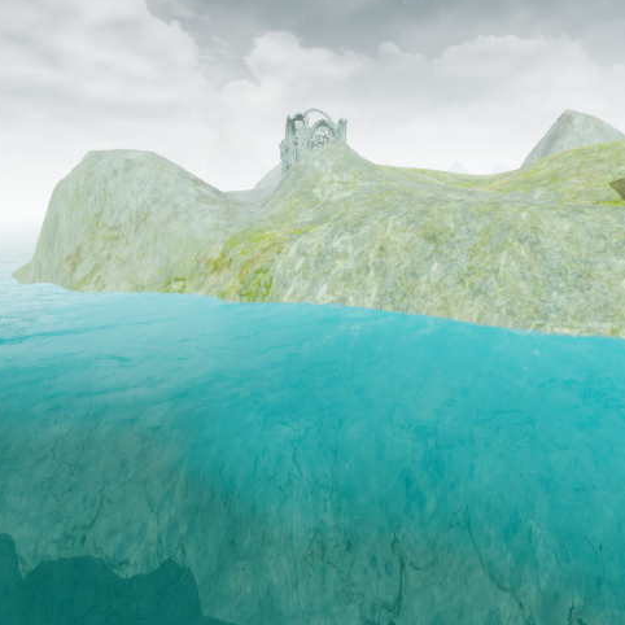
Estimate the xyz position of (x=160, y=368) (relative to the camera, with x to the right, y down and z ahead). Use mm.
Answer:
(-6521, 2328, 18825)

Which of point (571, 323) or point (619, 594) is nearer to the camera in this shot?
point (619, 594)

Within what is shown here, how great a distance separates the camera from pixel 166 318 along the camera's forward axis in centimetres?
2092

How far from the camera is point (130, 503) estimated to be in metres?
15.5

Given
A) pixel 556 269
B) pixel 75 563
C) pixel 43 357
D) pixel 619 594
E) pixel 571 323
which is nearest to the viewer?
pixel 619 594

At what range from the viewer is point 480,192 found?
22855 mm

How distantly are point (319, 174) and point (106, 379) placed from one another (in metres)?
15.7

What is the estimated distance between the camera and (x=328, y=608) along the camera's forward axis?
10.9m

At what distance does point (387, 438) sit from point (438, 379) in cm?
250

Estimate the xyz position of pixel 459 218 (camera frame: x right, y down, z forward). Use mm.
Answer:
(6098, -3922, 16449)

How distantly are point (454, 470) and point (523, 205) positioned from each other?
11003 mm

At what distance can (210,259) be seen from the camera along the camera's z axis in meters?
22.3

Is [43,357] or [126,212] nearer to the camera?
[43,357]

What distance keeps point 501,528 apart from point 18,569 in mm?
15131

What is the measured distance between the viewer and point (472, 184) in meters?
26.9

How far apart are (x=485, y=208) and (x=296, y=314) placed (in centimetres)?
915

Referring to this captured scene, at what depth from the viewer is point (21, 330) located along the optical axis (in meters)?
26.2

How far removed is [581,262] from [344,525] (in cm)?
1126

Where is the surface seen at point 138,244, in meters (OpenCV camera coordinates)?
(-10.13, -4.11, 24.85)

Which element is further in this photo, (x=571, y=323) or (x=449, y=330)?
(x=449, y=330)

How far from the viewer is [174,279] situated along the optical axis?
22726 mm

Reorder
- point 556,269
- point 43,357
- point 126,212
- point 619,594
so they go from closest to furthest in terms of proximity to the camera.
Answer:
point 619,594
point 556,269
point 43,357
point 126,212

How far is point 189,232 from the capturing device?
2343 cm
